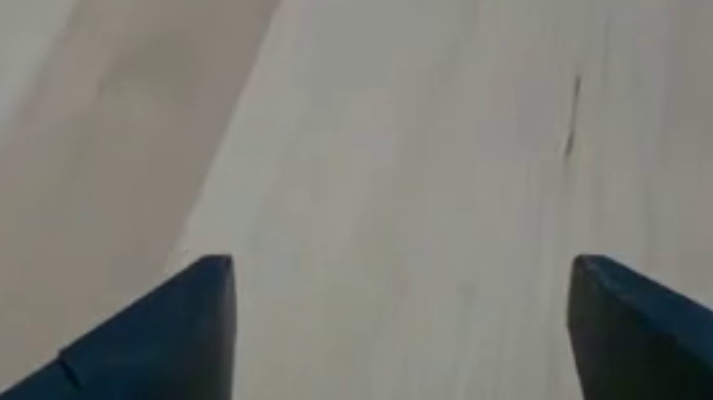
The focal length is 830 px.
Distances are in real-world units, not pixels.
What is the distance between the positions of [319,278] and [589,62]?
3.25 inches

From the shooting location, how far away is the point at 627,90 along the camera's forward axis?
0.190 metres

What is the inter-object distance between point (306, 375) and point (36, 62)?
0.098 m

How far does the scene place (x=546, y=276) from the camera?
0.169 m

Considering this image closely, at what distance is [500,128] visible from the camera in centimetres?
18.5

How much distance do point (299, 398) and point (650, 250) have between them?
7.7cm

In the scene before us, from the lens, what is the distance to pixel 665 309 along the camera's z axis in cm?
9.1

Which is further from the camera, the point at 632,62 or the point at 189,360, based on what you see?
the point at 632,62

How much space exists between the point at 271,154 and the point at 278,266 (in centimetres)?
2.6

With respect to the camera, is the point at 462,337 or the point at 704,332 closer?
the point at 704,332

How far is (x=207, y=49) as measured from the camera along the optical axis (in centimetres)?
19.2

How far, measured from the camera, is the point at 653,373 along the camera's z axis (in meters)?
0.087

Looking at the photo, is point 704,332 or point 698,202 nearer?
point 704,332

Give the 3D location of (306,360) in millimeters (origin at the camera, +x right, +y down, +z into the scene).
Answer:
(-10, 30, 160)

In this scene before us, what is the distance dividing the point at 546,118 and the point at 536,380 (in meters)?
0.059

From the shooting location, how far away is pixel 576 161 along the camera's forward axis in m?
0.181

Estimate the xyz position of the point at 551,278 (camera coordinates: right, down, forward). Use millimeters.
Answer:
(39, 16, 169)

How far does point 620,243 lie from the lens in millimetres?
173

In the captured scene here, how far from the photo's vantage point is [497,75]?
0.191 meters

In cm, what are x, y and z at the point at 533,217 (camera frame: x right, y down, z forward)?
(3.7, 0.3, 17.5)

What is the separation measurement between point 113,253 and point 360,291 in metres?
0.051
